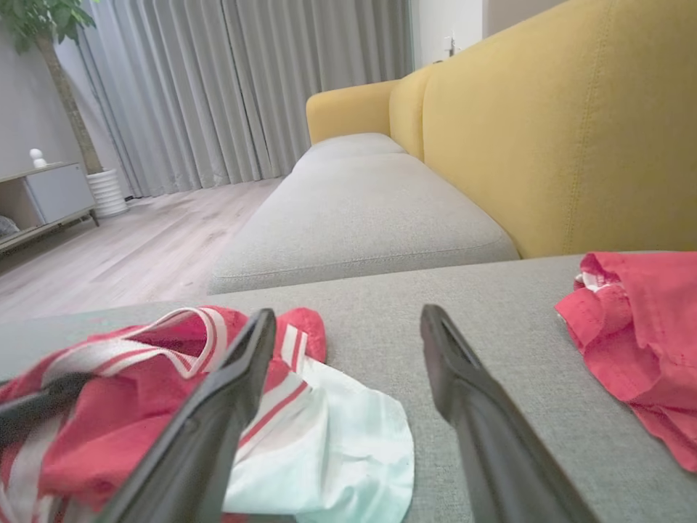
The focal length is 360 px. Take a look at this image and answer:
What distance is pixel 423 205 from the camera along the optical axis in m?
0.731

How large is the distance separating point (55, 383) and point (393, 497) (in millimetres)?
182

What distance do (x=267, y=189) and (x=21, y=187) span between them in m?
1.675

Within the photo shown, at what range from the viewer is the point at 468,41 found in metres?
1.789

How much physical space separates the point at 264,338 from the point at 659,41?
593mm

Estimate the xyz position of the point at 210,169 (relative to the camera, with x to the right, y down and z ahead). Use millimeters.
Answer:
(-1411, -932, 3709)

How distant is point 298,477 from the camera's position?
157 mm

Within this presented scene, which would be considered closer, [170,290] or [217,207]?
[170,290]

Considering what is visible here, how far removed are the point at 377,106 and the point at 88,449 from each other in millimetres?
2786

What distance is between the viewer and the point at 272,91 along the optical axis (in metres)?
3.463

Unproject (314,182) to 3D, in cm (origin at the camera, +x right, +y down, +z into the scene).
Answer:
(-10.1, -22.7, 106.1)

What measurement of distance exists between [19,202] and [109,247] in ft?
2.298

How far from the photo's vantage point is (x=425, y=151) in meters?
1.530

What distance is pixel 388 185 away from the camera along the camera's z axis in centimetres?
90.7

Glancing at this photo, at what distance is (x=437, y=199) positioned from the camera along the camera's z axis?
2.528ft

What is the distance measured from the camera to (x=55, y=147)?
2.865 m

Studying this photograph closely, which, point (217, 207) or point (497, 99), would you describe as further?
point (217, 207)

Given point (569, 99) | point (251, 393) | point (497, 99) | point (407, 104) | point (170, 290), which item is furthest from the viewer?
point (407, 104)

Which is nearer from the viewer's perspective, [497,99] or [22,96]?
[497,99]

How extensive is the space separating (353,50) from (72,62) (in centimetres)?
249.0

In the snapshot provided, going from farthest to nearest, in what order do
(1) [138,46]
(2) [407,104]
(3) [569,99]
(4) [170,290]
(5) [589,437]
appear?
(1) [138,46]
(2) [407,104]
(4) [170,290]
(3) [569,99]
(5) [589,437]

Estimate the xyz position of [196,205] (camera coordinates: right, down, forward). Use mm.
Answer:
(-1268, -466, 3006)

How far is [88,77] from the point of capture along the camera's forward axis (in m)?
3.356
